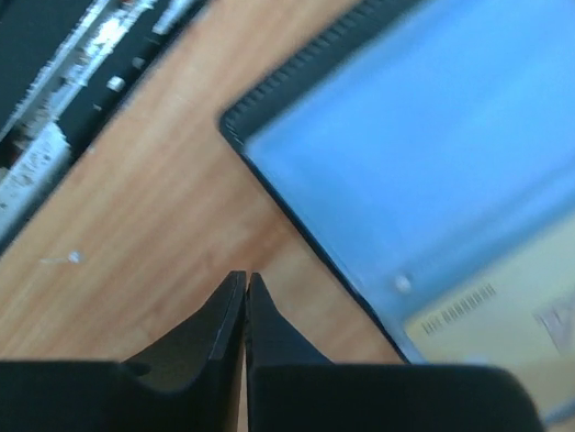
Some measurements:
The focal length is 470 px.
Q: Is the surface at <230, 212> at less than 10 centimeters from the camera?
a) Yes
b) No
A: b
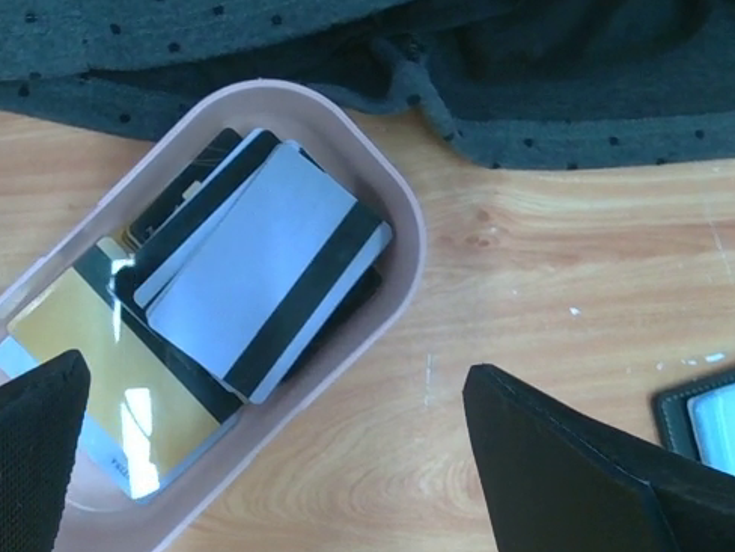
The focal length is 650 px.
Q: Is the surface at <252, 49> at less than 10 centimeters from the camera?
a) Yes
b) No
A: b
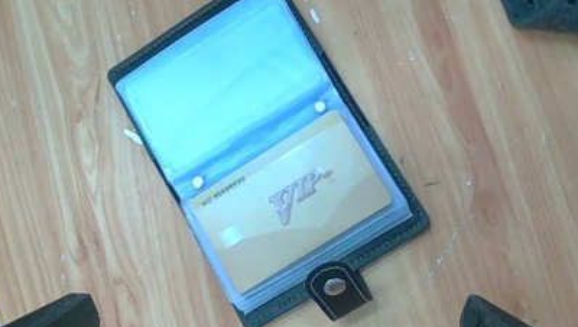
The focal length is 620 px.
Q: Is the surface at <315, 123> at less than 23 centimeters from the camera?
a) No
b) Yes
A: a
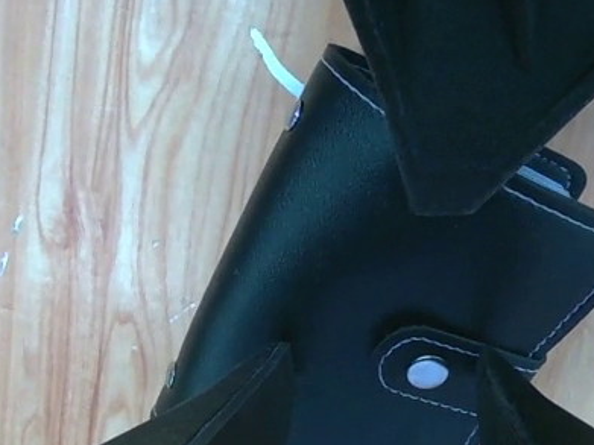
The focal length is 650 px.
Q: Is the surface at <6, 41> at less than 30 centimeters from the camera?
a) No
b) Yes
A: b
